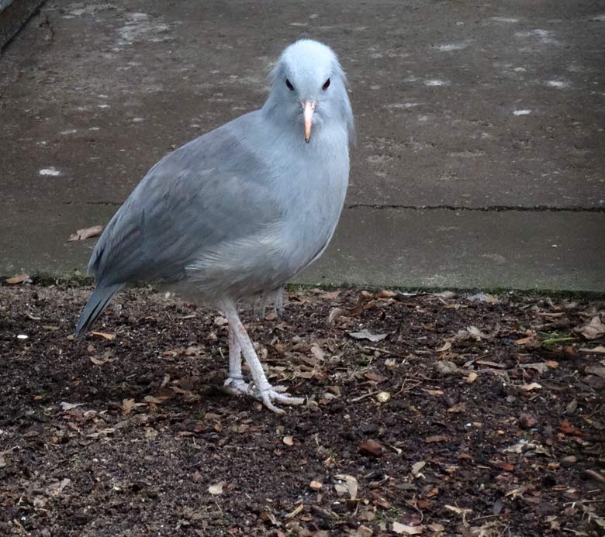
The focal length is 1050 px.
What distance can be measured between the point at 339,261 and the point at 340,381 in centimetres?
103

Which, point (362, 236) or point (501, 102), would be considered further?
point (501, 102)

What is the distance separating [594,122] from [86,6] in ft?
15.2

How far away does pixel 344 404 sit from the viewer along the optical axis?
4051mm

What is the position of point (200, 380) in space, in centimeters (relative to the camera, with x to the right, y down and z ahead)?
(-42, 46, 431)

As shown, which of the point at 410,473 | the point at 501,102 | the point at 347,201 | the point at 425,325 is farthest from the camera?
the point at 501,102

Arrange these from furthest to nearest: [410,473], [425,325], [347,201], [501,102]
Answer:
[501,102] > [347,201] > [425,325] > [410,473]

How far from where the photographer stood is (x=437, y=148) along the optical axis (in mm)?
6281

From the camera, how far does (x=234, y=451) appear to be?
148 inches

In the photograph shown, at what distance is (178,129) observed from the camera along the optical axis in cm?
654

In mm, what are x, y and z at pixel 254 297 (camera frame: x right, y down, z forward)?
(-191, 113, 4117)

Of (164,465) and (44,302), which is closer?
(164,465)

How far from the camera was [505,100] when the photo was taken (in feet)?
22.7

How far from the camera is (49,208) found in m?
5.63

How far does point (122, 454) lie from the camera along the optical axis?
370 cm

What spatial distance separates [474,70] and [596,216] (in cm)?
242

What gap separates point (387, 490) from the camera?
3.51 m

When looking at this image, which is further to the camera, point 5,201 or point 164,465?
point 5,201

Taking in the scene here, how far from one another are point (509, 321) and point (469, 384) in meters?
0.60

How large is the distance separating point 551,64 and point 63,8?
4.13 meters

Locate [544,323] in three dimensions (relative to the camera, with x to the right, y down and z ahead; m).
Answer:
(1.06, 0.24, 4.59)

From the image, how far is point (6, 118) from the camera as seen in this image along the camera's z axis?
6711 millimetres

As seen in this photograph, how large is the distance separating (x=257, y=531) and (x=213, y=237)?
1087 mm
